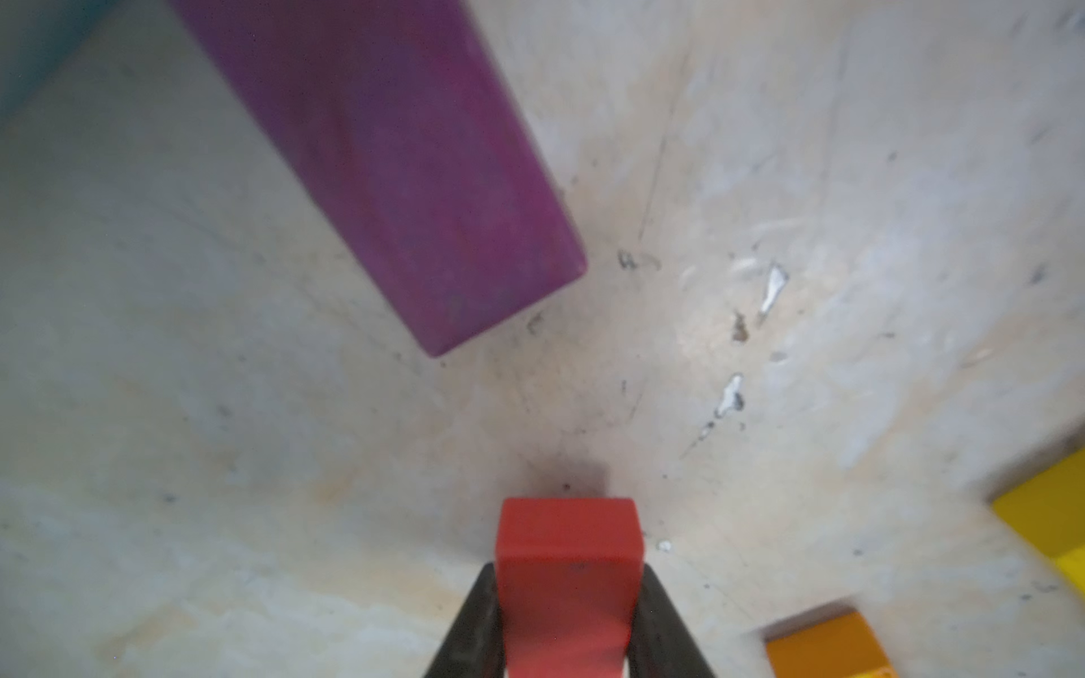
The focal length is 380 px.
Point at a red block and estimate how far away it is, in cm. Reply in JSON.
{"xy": [570, 544], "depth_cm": 7.1}
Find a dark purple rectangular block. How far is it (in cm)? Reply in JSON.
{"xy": [367, 83], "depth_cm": 4.5}
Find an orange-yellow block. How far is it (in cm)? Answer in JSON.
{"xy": [834, 648], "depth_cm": 10.4}
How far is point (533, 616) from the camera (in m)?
0.08
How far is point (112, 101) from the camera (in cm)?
5.7
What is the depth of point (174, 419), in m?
0.08
